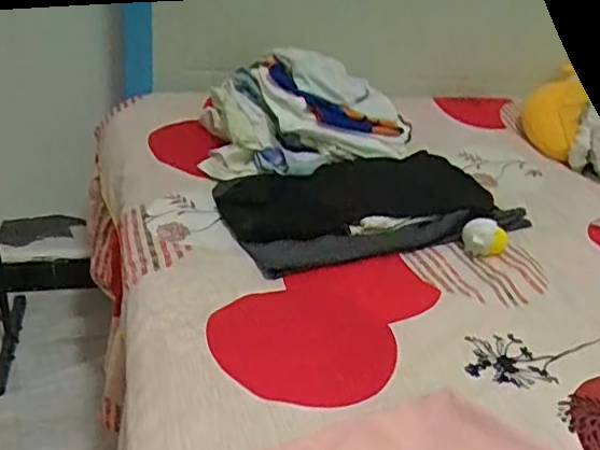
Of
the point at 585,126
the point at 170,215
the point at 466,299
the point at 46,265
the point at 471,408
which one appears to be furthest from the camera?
the point at 46,265

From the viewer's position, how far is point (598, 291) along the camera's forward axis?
2.956 ft

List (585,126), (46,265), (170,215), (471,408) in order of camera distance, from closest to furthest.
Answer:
1. (471,408)
2. (170,215)
3. (585,126)
4. (46,265)

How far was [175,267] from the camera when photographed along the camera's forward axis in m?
0.864

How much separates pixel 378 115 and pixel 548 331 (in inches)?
22.18

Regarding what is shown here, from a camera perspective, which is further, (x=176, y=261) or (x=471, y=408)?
(x=176, y=261)

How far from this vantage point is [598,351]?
79.5cm

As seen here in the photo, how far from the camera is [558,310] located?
0.861 metres

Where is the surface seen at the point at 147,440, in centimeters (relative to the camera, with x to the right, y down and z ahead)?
(-14.9, 21.1, 61.0)

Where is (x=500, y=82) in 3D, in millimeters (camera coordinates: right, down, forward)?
(552, -393, 1724)

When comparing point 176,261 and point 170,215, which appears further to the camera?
point 170,215

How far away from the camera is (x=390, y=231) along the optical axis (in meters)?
0.977

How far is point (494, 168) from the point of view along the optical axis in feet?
4.292

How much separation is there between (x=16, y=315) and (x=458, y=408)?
1348 mm

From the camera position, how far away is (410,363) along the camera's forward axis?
2.345ft

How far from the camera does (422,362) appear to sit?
725mm

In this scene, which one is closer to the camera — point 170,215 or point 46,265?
point 170,215

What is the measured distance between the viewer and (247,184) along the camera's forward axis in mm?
1109

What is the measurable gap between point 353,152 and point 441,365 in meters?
0.580

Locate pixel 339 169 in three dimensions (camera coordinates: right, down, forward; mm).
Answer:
(77, -107, 1210)

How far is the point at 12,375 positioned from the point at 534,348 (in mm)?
1217

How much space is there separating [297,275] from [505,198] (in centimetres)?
49.3

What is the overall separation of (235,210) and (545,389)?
22.15 inches
